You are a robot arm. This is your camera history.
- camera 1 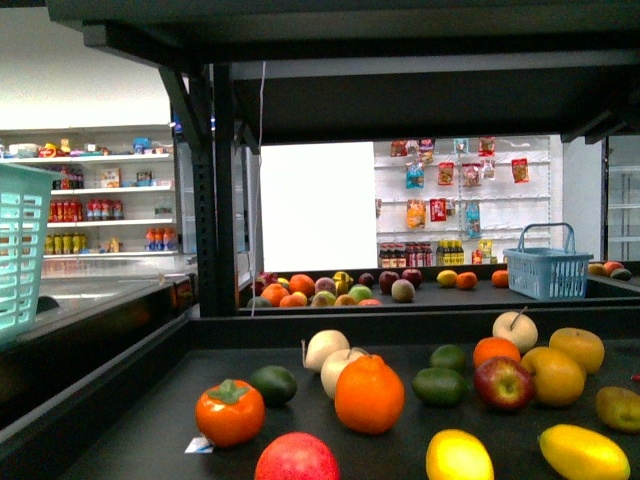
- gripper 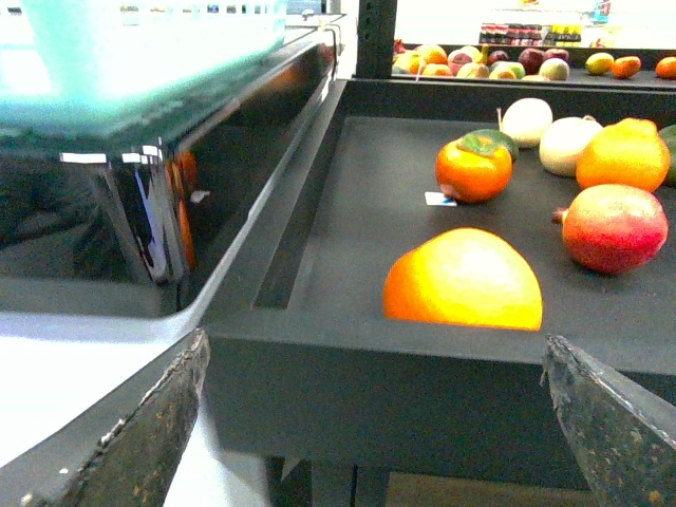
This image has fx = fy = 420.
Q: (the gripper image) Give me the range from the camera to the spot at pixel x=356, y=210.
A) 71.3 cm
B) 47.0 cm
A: B
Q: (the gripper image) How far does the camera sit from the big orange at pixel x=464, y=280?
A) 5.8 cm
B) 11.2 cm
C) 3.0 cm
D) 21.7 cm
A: D
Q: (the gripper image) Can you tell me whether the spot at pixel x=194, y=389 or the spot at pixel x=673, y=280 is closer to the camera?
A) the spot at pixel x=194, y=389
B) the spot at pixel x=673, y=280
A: A
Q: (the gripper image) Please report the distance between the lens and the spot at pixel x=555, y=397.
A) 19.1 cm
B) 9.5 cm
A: B
